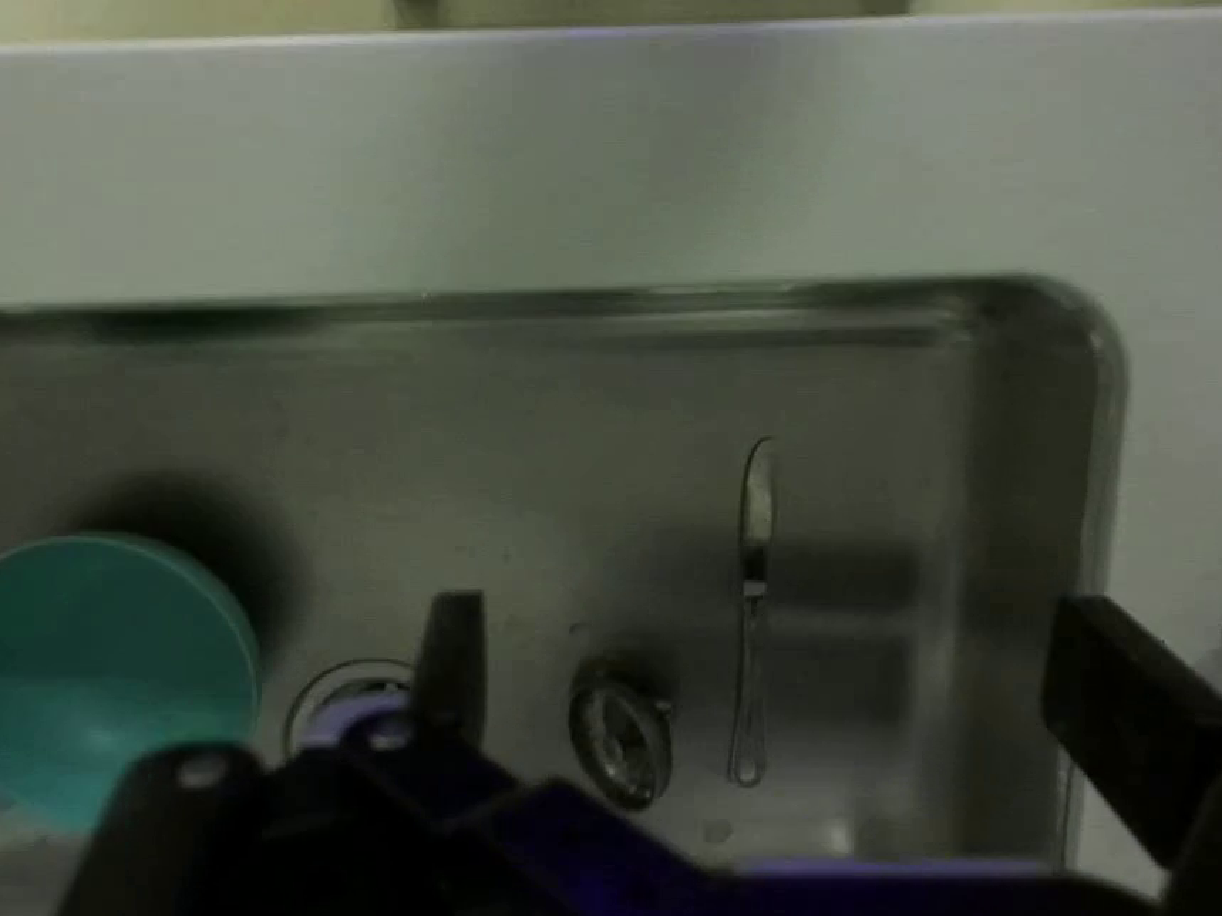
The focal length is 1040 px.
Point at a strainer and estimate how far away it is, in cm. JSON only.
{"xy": [622, 738], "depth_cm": 63.0}
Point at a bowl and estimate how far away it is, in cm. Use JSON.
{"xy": [88, 670], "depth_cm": 61.7}
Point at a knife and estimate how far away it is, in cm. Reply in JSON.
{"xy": [750, 528], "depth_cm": 60.2}
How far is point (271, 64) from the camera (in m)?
0.398
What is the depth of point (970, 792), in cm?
58.0
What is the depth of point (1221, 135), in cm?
42.0
